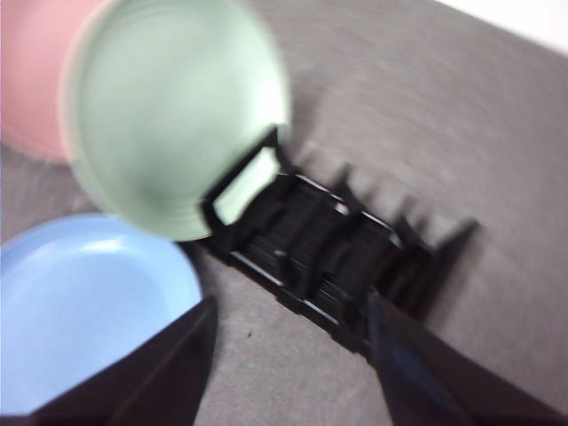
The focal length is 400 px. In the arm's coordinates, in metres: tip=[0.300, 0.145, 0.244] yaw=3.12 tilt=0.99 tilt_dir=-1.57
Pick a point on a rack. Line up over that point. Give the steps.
Rack: at (333, 253)
Spot straight below the gripper: (297, 420)
Gap right in the image ≈ 0.032 m
Gap up in the image ≈ 0.129 m
Image right, in the arm's axes = (cos(yaw), sin(yaw)) = (cos(3.12), sin(3.12)) = (-1.000, 0.022)
Image up, in the arm's axes = (-sin(yaw), cos(yaw)) = (-0.022, -1.000)
Move = gap right × image right + gap up × image up = 0.032 × (-1.000, 0.022) + 0.129 × (-0.022, -1.000) = (-0.035, -0.128) m
New position = tip + move = (0.300, 0.145) + (-0.035, -0.128) = (0.265, 0.017) m
Distance to move = √((-0.035)² + (-0.128)²) = 0.133 m
Lined up before moving (within 0.02 m)? 0.133 ≥ 0.02, so no
